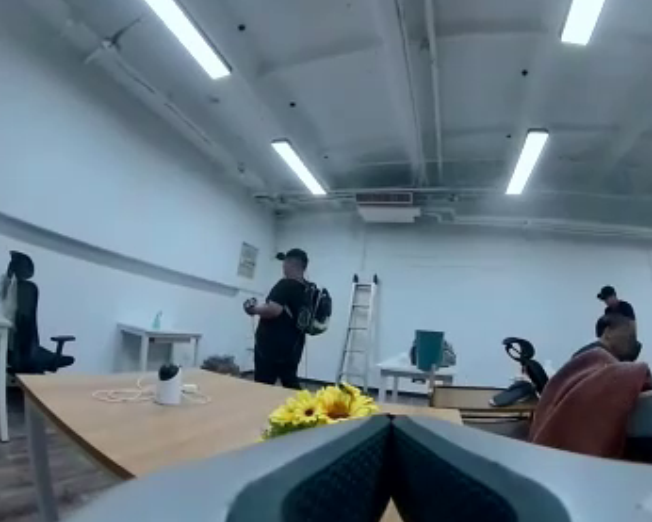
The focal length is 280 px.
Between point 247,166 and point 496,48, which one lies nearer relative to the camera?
point 496,48

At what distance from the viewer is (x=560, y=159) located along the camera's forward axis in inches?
128.60

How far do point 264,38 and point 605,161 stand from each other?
489.1 cm

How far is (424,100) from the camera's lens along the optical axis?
293.6cm

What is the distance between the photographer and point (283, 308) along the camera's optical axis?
7.851 ft

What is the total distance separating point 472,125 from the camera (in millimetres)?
3196

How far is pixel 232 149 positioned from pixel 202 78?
44.38 inches

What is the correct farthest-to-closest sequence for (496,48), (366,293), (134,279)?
(366,293) > (134,279) > (496,48)

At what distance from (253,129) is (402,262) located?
9.943 feet

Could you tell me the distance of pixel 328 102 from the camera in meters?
3.205

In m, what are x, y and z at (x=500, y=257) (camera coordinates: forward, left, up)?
(4.016, -2.791, 0.090)

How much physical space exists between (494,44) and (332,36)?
5.122 ft

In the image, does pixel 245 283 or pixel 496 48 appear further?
pixel 245 283

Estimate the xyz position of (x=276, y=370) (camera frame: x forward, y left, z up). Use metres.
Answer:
(2.365, 0.448, -0.926)

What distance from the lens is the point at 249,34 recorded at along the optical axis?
7.733 feet

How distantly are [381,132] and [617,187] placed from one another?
13.612ft

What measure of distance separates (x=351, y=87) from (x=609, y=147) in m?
3.758

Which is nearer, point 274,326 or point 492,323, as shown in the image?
point 274,326

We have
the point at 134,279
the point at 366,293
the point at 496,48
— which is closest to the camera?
the point at 496,48

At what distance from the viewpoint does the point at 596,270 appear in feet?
10.815

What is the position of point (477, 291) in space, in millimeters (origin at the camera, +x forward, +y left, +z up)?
(4027, -2377, -468)

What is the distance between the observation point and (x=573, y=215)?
11.021 ft

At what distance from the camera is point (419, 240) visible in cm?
464.0
